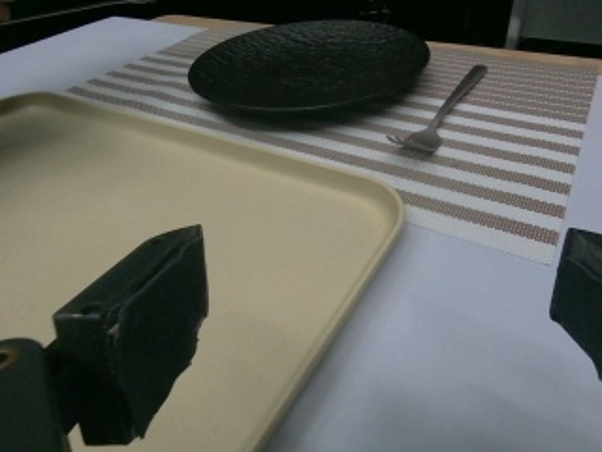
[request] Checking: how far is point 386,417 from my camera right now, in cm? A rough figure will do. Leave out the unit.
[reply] 14
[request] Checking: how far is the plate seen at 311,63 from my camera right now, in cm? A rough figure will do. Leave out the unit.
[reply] 38
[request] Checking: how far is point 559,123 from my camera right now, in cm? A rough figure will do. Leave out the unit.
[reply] 27
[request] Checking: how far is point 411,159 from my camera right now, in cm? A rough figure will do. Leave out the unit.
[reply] 26
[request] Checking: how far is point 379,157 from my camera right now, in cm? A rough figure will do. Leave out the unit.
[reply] 27
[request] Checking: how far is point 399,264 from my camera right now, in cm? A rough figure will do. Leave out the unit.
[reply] 20
